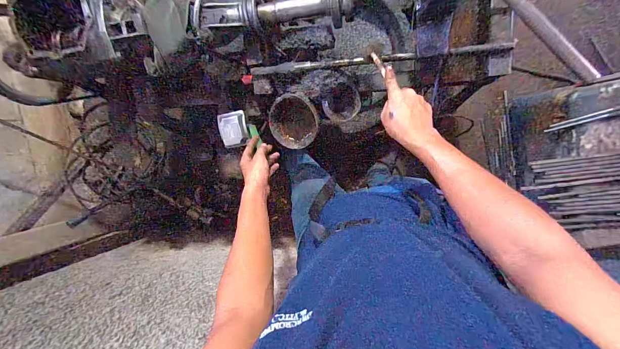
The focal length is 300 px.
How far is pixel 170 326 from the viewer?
0.834 meters

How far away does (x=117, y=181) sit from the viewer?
1.421 metres

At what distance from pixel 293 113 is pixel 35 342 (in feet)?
2.996

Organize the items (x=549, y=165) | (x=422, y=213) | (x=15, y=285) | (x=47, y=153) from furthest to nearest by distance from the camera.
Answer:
(x=47, y=153) > (x=15, y=285) > (x=549, y=165) > (x=422, y=213)

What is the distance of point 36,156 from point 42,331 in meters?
0.812

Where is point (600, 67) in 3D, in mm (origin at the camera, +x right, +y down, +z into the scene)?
(1177, -436, 1204)

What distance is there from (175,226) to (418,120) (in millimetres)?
1238

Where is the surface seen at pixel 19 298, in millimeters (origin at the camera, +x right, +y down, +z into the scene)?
(-985, 421, 1007)

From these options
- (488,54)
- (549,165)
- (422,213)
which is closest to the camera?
(422,213)

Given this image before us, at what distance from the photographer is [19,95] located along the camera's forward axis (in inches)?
27.41

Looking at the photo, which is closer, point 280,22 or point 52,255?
point 280,22

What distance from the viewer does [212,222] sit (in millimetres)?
1412

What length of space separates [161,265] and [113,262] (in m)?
0.191

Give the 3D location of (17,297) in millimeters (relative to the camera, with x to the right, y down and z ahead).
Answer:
(-996, 419, 1010)

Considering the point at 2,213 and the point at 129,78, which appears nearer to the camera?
the point at 129,78

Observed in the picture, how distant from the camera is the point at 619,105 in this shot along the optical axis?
32.04 inches

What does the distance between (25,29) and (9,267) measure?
0.895 metres

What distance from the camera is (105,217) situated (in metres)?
1.344

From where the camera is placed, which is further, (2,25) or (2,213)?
(2,213)

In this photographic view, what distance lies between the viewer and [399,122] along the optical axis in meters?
0.494

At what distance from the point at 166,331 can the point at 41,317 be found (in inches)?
16.98

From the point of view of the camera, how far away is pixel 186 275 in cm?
111.3

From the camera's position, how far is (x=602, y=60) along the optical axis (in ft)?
3.864
